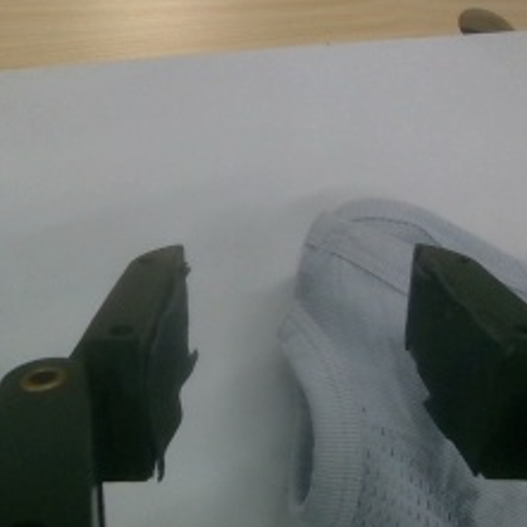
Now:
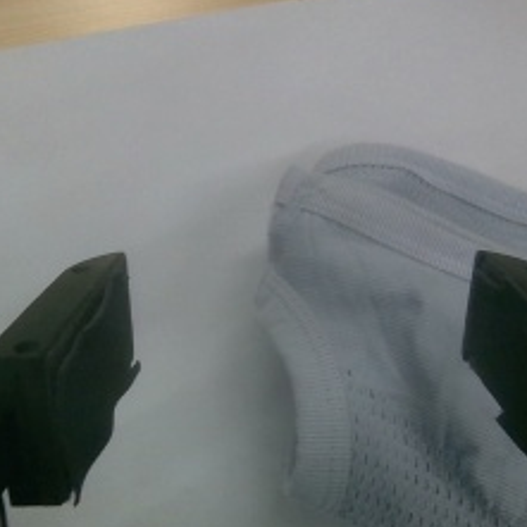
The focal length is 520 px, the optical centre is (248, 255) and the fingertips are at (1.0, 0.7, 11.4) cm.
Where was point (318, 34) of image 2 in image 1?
[342, 81]
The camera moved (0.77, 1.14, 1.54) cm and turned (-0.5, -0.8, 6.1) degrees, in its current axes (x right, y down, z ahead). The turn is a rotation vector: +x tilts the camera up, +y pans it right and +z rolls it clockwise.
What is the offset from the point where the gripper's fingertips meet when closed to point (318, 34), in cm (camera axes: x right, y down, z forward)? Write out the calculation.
In image 1: (342, 81)
Lens distortion: small
Without the rotation = (342, 81) rotated by (0.5, 0.8, -6.1) degrees = (330, 66)
Disparity in y = 66 − 34 = 32 px
Pixels from centre = 66 − 255 = -189 px
Depth = (focal length × move down − pixels from centre × move ahead) / disparity = (520 × 1.14 − (-189) × 1.54) / 32 = (592.8 − (-291.06)) / 32 = 883.86 / 32 = 27.6 cm
Right of the camera = (x − centre x) × depth / focal length = (318 − 248) × 27.6 / 520 = 3.7 cm
Down from the camera = (y − centre y) × depth / focal length = (34 − 255) × 27.6 / 520 = -11.7 cm
Offset = (right, down, depth) − fingertips = (3.7, -11.7, 27.6) − (1.0, 0.7, 11.4) = (2.7, -12.4, 16.2) cm
Between the fingers? no
